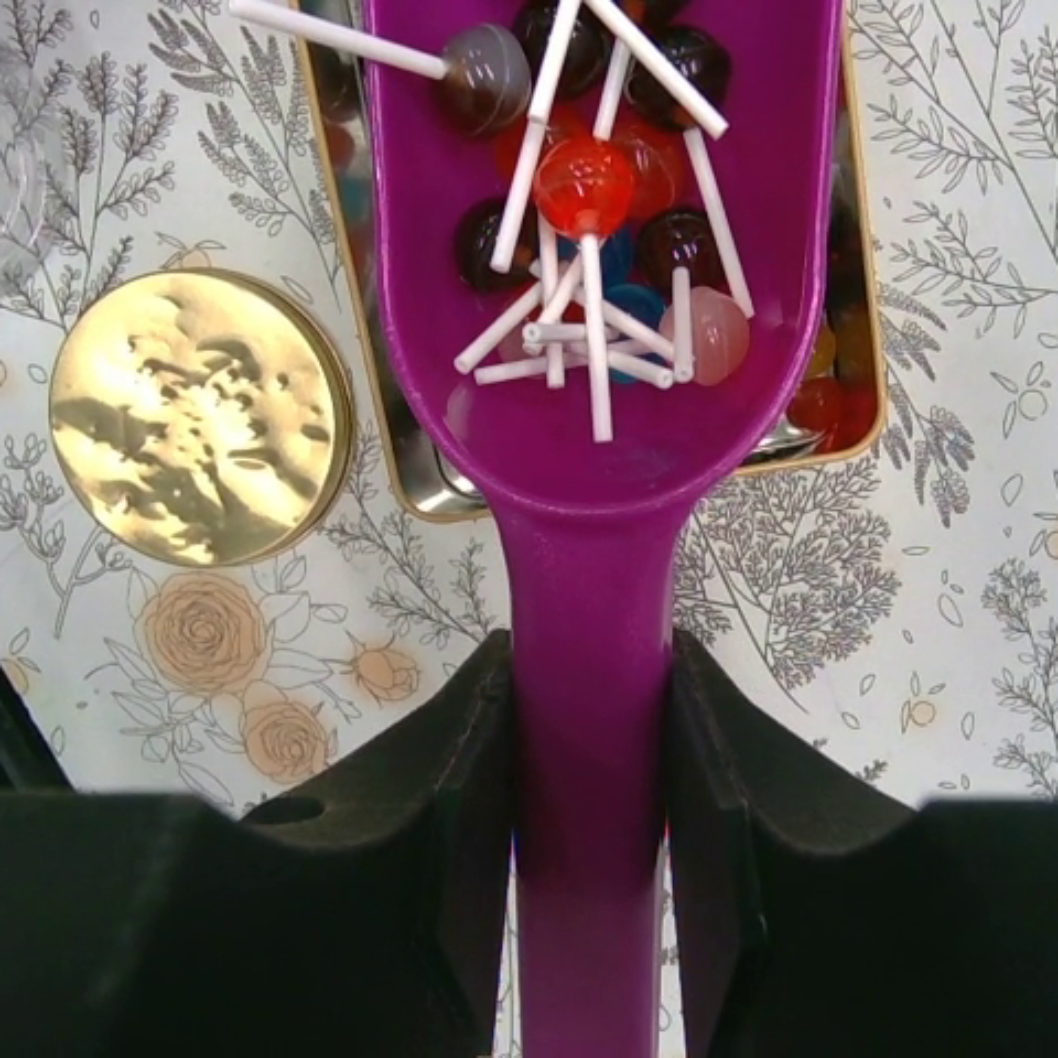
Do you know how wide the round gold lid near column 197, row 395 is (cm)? 8.5 centimetres
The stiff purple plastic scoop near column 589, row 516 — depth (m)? 0.108 metres
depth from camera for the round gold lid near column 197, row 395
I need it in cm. 23.8 centimetres
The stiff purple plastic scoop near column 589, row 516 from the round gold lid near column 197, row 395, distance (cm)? 17.5 centimetres
